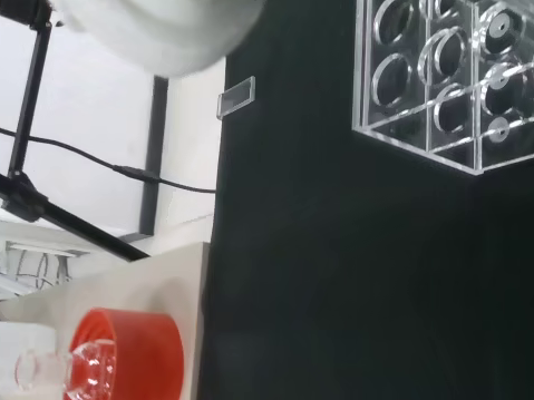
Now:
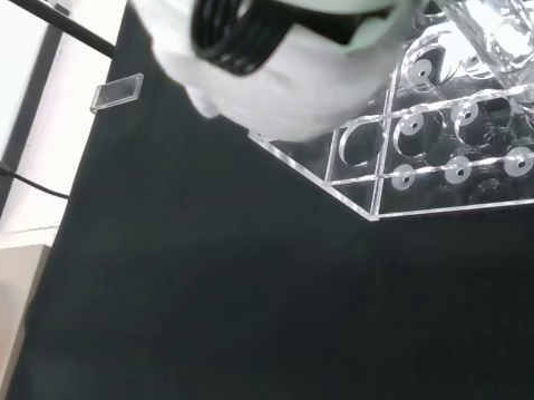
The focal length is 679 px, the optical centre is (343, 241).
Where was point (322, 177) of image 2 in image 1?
[424, 148]
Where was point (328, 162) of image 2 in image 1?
[426, 133]
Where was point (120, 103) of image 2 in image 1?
[241, 106]
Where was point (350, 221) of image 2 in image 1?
[457, 179]
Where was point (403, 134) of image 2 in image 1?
[491, 90]
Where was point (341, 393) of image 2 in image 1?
[475, 332]
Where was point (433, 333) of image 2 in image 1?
out of view
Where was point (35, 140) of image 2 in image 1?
[169, 143]
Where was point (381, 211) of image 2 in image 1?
[484, 164]
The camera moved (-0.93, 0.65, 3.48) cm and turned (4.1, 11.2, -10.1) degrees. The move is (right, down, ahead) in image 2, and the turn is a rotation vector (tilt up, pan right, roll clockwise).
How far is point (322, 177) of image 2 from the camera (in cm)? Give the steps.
In image 1: (424, 148)
Lens distortion: small
Without the rotation = (424, 148) rotated by (-4.1, -11.2, 10.1) degrees = (302, 201)
Parallax in y = 201 - 177 = 24 px
Pixels from centre = 201 - 241 = -40 px
Depth = (focal length × move down - pixels from centre × move ahead) / parallax = (679 × 0.65 - (-40) × 3.48) / 24 = (441.35 - (-139.2)) / 24 = 580.55 / 24 = 24.2 cm
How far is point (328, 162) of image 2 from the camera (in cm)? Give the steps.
In image 1: (426, 133)
Lens distortion: small
Without the rotation = (426, 133) rotated by (-4.1, -11.2, 10.1) degrees = (306, 187)
Parallax in y = 187 - 162 = 25 px
Pixels from centre = 187 - 241 = -54 px
Depth = (focal length × move down - pixels from centre × move ahead) / parallax = (679 × 0.65 - (-54) × 3.48) / 25 = (441.35 - (-187.92)) / 25 = 629.27 / 25 = 25.2 cm
